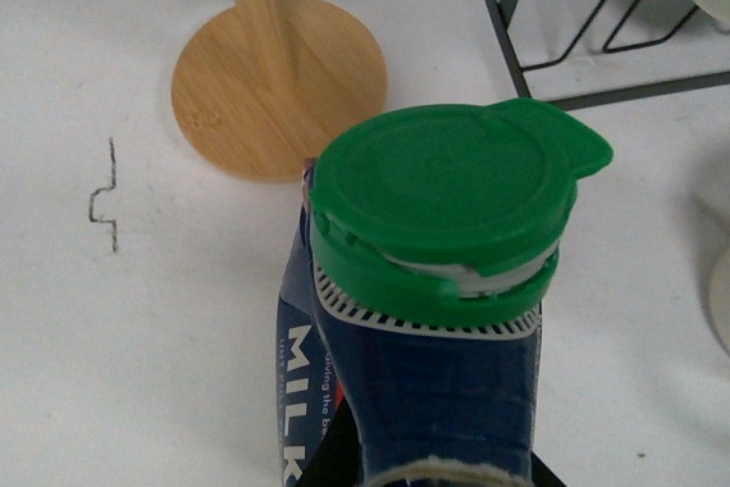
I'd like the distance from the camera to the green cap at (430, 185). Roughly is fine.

I'd estimate 3 inches.

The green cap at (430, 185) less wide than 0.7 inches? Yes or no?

No.

